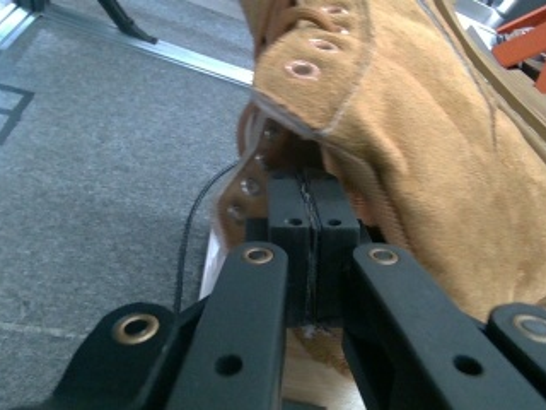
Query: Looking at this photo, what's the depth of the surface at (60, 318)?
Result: approximately 68.7 cm
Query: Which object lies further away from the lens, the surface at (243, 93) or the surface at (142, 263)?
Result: the surface at (243, 93)
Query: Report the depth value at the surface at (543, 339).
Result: approximately 5.5 cm
